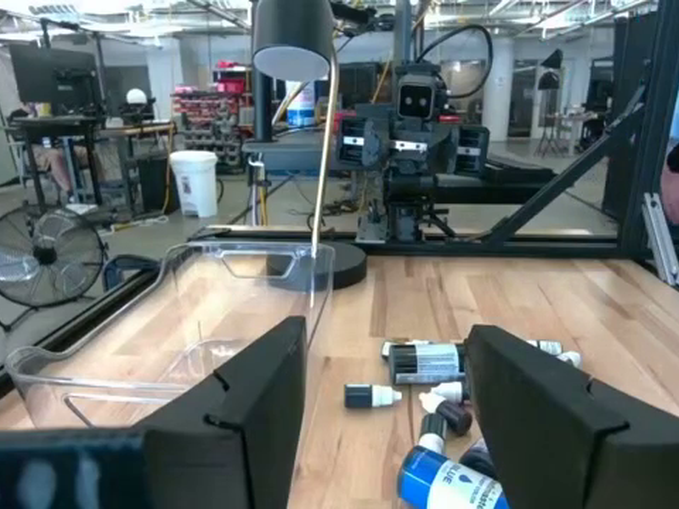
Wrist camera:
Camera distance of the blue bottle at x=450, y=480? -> 0.26 meters
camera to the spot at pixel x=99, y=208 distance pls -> 3.73 meters
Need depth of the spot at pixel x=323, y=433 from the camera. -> 0.36 meters
